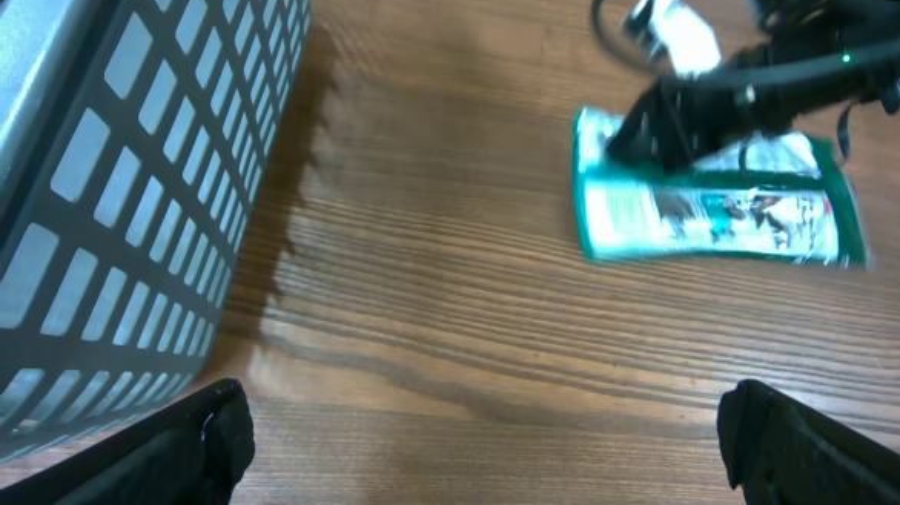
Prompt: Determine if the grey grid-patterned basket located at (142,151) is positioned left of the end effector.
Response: yep

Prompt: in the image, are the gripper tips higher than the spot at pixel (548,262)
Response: Nope.

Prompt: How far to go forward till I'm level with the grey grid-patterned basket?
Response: Something like 11.3 centimeters.

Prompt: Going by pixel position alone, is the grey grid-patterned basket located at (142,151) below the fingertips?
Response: Nope.

